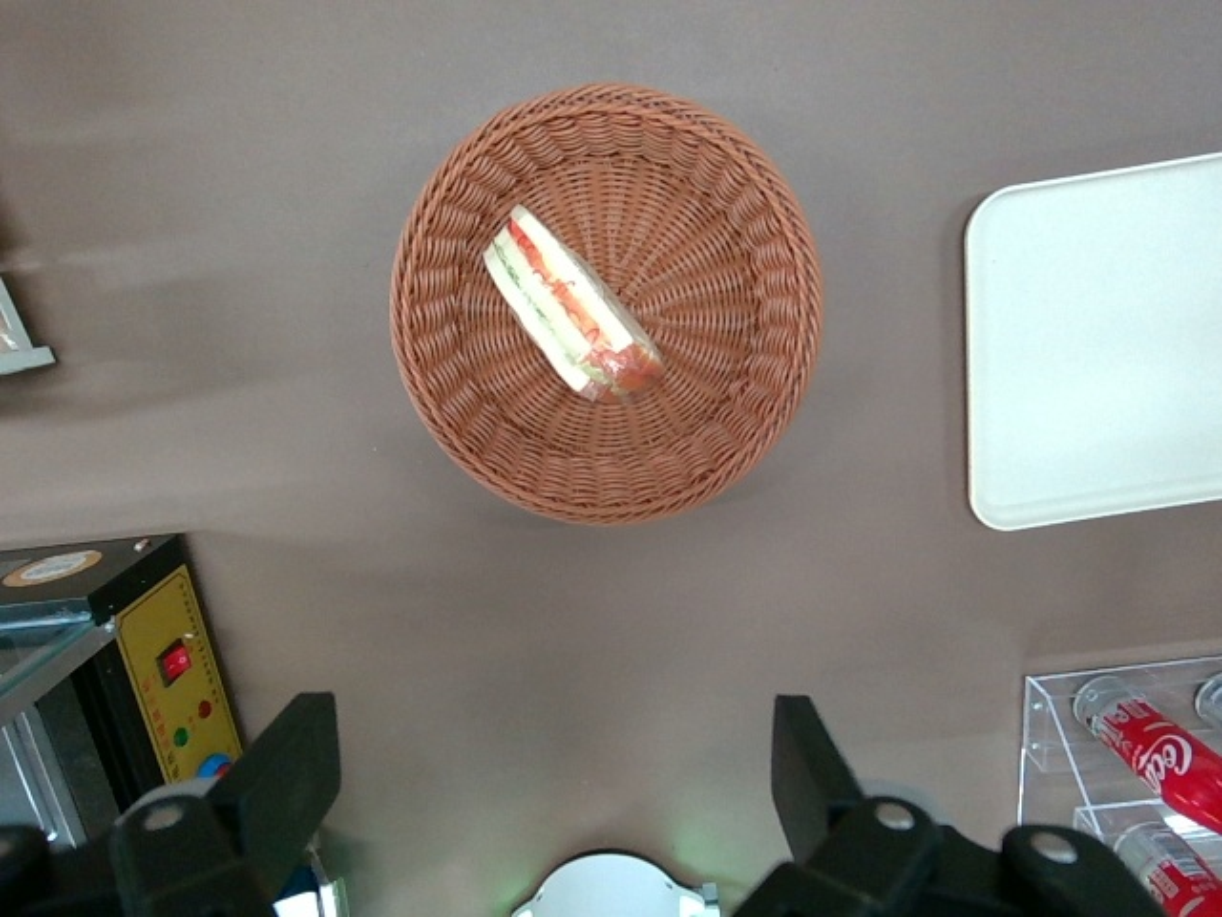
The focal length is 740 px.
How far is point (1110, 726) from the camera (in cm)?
60.5
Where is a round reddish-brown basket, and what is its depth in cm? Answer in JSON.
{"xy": [736, 394], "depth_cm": 55.3}
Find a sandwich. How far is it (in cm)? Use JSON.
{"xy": [571, 308], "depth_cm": 45.2}
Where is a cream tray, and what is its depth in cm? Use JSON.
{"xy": [1102, 344], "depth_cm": 56.3}
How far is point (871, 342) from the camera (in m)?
0.563
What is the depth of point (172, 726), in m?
0.562
